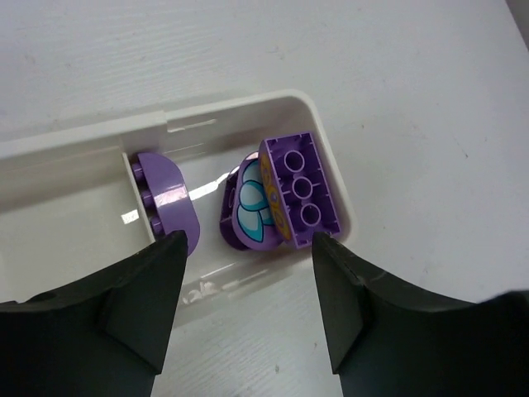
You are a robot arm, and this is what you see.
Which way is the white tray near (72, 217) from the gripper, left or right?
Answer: left
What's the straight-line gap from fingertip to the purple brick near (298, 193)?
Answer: around 51 mm
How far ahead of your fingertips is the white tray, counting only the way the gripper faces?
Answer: around 30 mm
